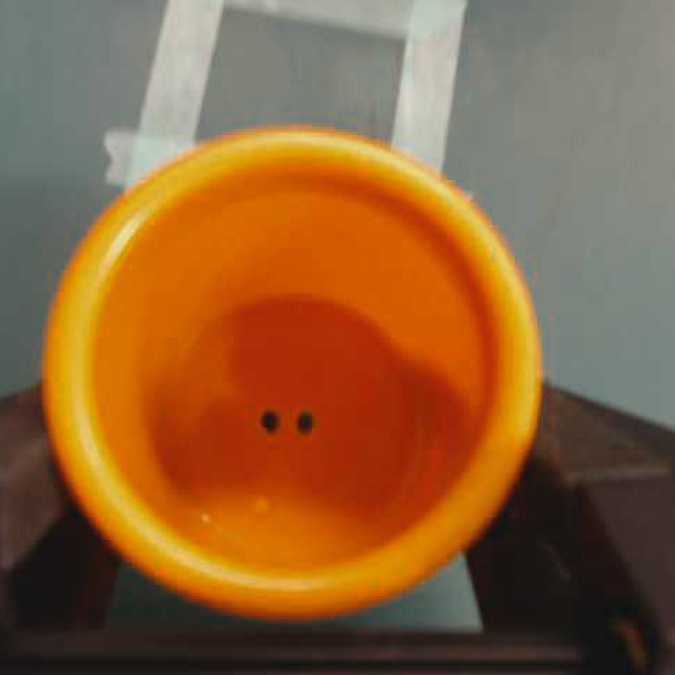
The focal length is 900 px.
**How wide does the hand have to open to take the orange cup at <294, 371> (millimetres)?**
~57 millimetres

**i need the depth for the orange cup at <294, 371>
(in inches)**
~6.1 inches

